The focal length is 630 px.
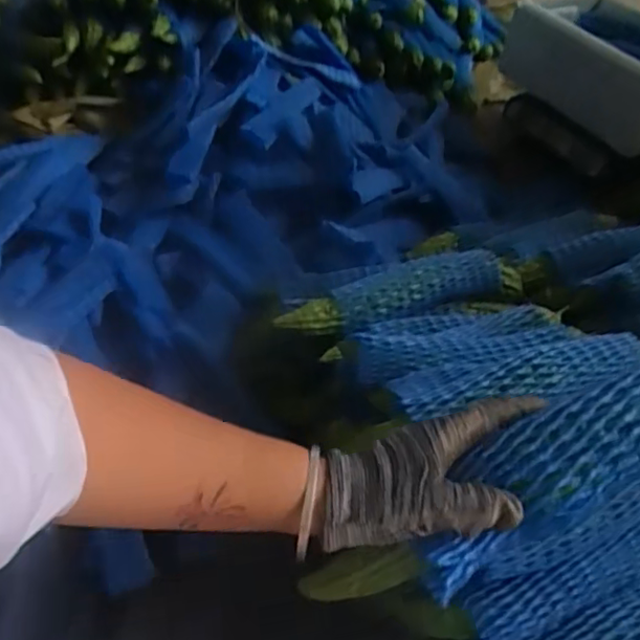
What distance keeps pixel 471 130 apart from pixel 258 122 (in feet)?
2.06

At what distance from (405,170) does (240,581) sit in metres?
0.74

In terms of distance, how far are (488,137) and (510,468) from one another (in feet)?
3.95

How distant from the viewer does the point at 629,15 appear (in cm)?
134.5

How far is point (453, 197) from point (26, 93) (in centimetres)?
83.7

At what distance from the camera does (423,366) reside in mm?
600

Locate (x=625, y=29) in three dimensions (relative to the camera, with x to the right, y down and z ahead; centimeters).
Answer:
(66.3, -63.0, 136.7)

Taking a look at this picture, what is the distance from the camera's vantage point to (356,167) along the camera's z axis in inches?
40.21

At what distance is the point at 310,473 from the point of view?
36.0 cm

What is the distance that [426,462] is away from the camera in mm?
353

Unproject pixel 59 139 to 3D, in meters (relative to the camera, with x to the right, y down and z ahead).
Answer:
(-0.483, -0.334, 1.141)

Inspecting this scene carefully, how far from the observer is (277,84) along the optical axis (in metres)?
1.18

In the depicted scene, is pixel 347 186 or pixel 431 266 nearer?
pixel 431 266

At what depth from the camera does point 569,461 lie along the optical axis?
1.153 ft

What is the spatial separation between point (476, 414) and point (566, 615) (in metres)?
0.22

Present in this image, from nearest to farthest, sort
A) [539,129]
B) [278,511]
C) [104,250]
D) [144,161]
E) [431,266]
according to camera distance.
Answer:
1. [278,511]
2. [431,266]
3. [104,250]
4. [144,161]
5. [539,129]

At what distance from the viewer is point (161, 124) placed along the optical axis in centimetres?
115.4

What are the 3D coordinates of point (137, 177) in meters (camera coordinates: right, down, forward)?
(-0.314, -0.245, 1.066)

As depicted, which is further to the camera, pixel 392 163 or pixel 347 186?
pixel 392 163

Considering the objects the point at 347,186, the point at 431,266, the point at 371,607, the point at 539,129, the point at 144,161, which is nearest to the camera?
the point at 371,607

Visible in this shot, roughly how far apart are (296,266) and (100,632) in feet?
1.78

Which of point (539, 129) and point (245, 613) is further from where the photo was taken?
point (539, 129)

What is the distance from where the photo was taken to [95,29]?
113.4cm
